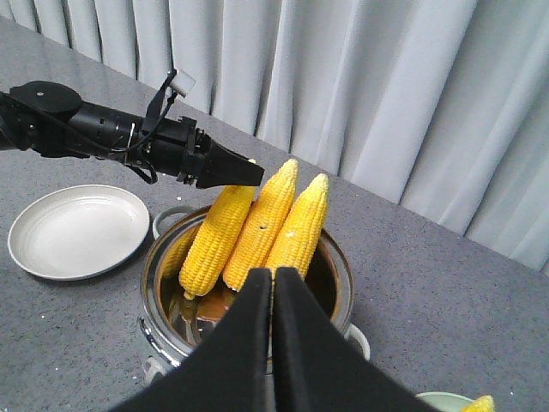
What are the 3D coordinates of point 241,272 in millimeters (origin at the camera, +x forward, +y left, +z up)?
(519, 40, -97)

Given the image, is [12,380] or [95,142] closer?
[95,142]

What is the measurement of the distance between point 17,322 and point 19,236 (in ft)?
0.46

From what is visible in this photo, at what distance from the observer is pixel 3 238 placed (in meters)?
0.65

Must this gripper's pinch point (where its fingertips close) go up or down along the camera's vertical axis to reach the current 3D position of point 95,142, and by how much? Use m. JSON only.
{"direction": "up", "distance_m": 0.078}

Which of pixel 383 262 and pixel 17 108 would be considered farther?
pixel 383 262

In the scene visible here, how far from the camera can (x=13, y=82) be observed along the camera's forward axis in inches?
39.55

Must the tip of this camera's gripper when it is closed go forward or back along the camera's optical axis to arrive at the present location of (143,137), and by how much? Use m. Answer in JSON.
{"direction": "forward", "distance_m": 0.280}

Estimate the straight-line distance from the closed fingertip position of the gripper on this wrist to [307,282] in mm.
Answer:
429

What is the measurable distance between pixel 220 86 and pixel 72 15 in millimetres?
503

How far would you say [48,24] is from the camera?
3.903ft

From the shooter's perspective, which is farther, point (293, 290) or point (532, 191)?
point (532, 191)

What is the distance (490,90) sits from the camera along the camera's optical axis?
61.9 cm

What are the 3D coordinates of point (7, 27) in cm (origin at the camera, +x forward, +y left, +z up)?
(124.2, 78.1, 48.6)

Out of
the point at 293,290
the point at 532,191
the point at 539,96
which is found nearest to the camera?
the point at 293,290

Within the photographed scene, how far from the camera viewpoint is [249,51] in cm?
81.7

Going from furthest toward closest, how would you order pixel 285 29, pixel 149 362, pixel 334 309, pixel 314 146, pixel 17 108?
pixel 314 146 > pixel 285 29 > pixel 334 309 > pixel 149 362 > pixel 17 108

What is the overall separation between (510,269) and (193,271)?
1.719 feet

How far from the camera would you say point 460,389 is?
53.4 cm

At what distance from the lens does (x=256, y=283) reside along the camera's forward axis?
0.10 metres

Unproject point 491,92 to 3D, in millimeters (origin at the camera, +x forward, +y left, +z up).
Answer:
(618, -315, 147)

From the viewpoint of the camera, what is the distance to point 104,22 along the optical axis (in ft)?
3.36

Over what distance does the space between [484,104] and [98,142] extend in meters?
0.54

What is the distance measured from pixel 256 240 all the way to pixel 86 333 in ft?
0.82

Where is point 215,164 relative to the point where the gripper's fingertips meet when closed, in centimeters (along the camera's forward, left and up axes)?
(30.0, 5.8, 5.9)

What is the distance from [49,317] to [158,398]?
1.909ft

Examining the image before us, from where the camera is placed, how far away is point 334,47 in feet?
2.41
